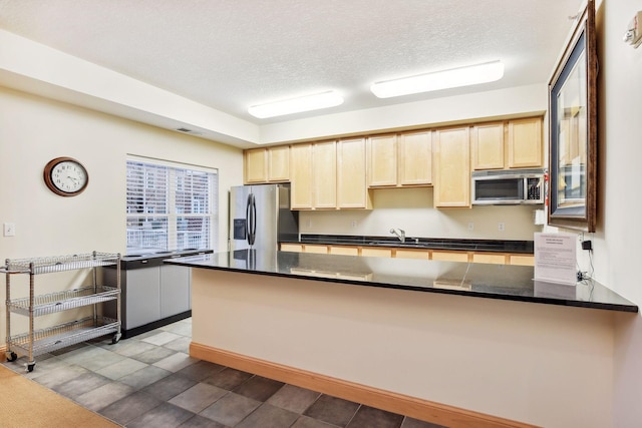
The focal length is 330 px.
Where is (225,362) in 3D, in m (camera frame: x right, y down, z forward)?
(-0.77, 1.19, 2.66)

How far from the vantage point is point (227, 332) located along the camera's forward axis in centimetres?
268

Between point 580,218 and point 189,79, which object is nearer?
point 580,218

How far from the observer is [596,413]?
1.61 meters

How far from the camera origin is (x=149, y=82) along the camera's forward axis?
345cm

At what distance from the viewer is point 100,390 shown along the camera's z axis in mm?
2281

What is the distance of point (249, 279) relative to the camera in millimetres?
2566

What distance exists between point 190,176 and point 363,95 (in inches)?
102

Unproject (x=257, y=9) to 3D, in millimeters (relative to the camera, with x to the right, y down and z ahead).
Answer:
(-425, -1367, 2215)

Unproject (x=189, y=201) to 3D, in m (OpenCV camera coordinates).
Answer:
(-1.84, -0.17, 4.62)

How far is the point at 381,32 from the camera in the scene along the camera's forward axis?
251 cm

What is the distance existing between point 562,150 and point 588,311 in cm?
122

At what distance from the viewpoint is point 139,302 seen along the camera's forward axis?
11.2 ft

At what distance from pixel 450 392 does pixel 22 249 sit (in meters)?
3.61

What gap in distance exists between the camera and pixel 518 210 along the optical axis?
4.12m

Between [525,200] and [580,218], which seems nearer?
[580,218]

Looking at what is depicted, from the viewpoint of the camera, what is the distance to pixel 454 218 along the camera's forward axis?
4.42 metres

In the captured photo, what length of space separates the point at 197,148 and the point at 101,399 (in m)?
3.30

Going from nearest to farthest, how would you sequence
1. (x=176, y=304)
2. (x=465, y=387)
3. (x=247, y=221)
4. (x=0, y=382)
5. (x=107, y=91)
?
(x=465, y=387) < (x=0, y=382) < (x=107, y=91) < (x=176, y=304) < (x=247, y=221)

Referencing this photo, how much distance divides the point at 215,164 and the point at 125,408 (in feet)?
11.4

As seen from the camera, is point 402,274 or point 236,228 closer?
point 402,274

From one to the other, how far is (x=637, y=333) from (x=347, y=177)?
362 centimetres

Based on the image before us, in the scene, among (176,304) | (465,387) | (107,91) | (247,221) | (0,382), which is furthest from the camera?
(247,221)
